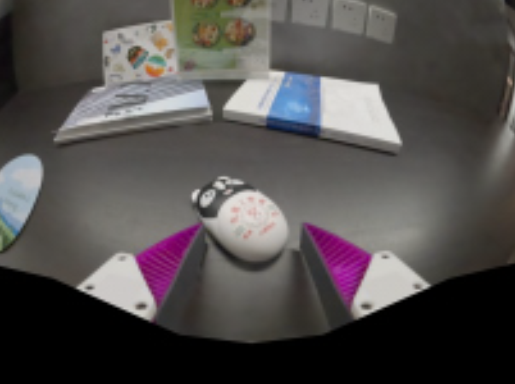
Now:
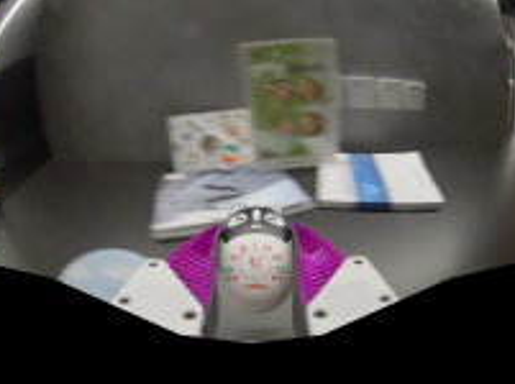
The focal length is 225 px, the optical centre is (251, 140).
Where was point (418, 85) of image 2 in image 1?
[387, 14]
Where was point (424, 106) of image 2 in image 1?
[392, 38]
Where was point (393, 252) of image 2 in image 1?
[302, 189]
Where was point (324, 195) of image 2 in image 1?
[231, 106]
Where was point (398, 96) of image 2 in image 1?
[358, 20]
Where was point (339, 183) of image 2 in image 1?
[257, 96]
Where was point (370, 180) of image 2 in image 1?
[299, 99]
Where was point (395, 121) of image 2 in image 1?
[354, 49]
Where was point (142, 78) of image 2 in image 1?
[87, 0]
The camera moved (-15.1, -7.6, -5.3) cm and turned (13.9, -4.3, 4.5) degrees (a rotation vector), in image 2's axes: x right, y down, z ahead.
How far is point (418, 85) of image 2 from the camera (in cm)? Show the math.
Same point in image 1: (387, 14)
Lens distortion: too large to triangulate
Estimated depth ~ 53.6 cm
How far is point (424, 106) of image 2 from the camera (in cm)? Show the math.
Same point in image 1: (392, 38)
Lens distortion: too large to triangulate
Estimated depth ~ 55.9 cm
